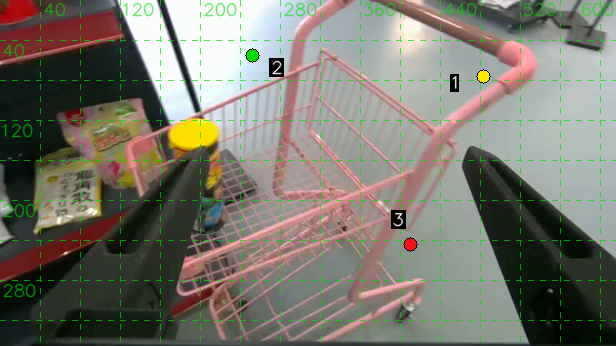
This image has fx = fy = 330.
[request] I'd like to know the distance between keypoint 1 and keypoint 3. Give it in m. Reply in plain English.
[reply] My estimate is 1.52m.
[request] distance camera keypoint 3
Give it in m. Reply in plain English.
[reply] Around 1.28m.
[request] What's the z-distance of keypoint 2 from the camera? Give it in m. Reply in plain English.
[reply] 2.39m.
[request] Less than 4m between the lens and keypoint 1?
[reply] Yes
